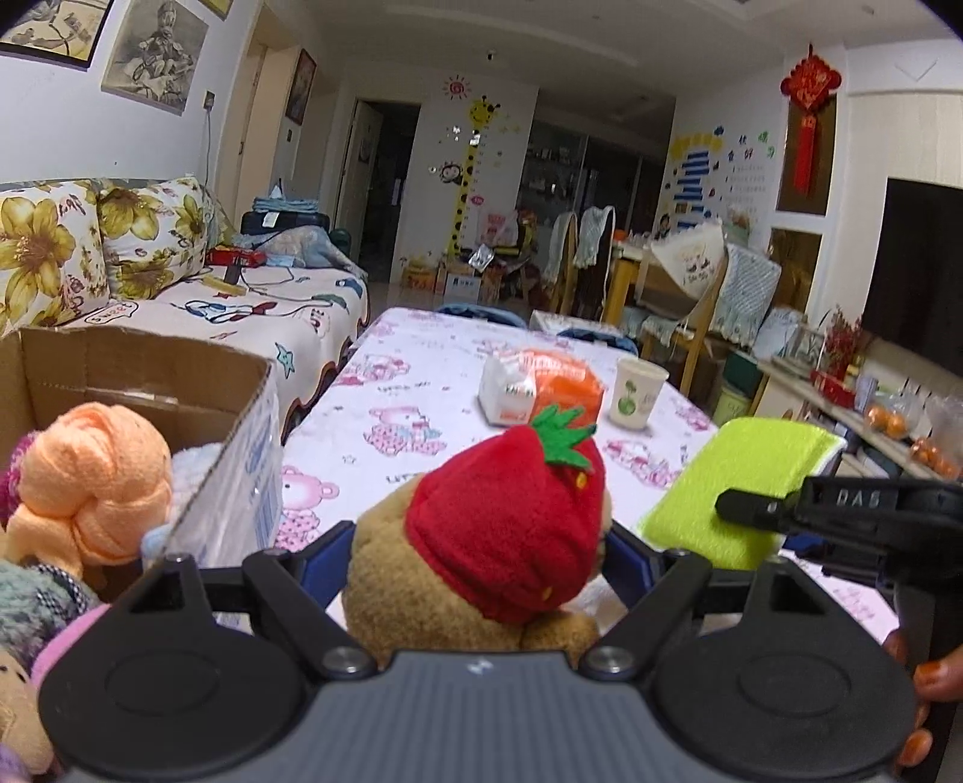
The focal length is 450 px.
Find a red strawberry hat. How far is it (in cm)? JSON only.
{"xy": [506, 520], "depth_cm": 10.9}
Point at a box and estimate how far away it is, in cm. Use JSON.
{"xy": [202, 393], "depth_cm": 21.2}
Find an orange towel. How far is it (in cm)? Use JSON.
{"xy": [95, 477], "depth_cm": 12.3}
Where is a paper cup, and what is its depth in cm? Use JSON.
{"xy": [640, 379], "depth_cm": 50.8}
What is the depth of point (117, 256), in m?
0.820
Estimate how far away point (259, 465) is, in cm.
18.5
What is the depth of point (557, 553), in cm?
10.7
